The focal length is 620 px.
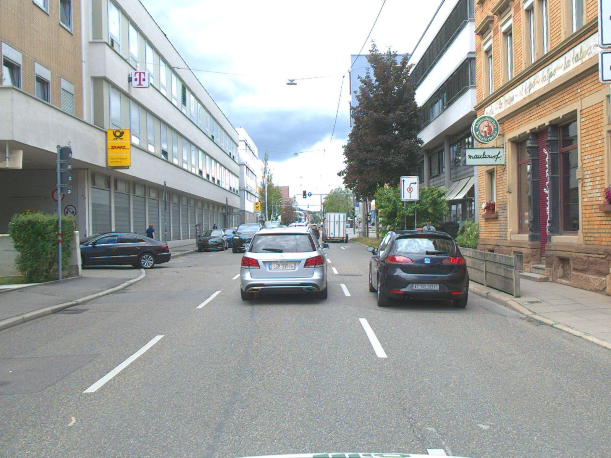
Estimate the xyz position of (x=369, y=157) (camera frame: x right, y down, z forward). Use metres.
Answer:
(4.03, -4.26, 38.38)

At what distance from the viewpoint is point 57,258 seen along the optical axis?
1819 cm

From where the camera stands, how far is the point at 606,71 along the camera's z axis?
31.0ft

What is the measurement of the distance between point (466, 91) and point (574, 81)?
21.4 m

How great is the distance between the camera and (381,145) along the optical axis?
4011 cm

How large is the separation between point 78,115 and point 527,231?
65.4 ft

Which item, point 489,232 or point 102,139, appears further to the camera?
point 102,139

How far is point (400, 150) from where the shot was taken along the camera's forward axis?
124 feet

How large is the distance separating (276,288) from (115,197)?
73.8ft

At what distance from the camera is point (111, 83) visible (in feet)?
96.9

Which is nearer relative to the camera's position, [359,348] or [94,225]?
[359,348]

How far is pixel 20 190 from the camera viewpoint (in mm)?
28366

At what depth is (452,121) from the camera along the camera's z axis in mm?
37407

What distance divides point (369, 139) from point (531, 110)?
23.0 m

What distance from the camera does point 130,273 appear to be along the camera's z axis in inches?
876

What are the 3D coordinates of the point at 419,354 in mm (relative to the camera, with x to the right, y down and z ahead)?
(1376, 1445, 7388)

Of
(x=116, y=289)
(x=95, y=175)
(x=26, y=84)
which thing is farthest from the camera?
(x=95, y=175)

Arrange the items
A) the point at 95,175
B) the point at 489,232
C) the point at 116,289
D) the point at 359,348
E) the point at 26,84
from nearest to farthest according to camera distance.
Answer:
the point at 359,348 → the point at 116,289 → the point at 489,232 → the point at 26,84 → the point at 95,175

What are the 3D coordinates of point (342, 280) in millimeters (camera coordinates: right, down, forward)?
(1029, 1362, 17104)

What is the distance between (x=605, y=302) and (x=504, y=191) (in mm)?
7662

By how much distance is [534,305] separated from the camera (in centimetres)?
1127

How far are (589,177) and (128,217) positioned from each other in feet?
89.1

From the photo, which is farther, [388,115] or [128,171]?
[388,115]
